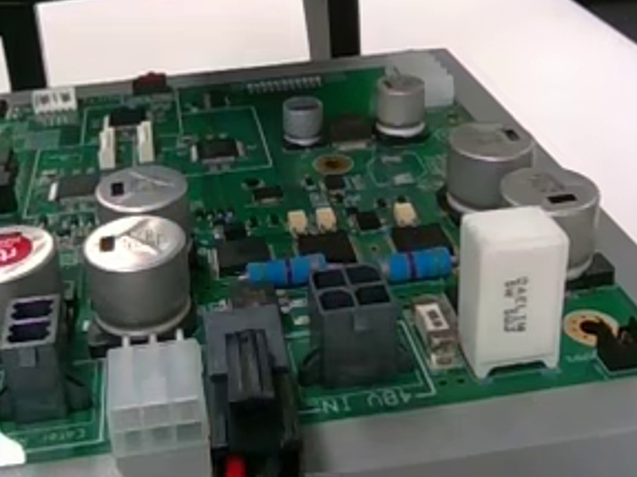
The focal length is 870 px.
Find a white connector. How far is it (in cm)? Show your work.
Pixel: (155, 411)
Edge pixels: (149, 343), (160, 451)
Size in pixels = √((160 − 149)² + (451 − 343)²) = 109 px
True size ≈ 1.7 cm
Depth = focal length × true size ÷ size in pixels = 870 × 1.7 ÷ 109 = 13.6 cm
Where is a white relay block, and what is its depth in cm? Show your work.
Pixel: (507, 281)
Edge pixels: (512, 208), (512, 367)
Size in pixels = 367 − 208 = 159 px
True size ≈ 2.5 cm
Depth = focal length × true size ÷ size in pixels = 870 × 2.5 ÷ 159 = 13.7 cm
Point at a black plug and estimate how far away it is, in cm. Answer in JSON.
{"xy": [248, 374], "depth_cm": 12.4}
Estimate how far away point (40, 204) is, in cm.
19.5
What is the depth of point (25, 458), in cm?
12.9
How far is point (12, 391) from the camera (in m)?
0.14
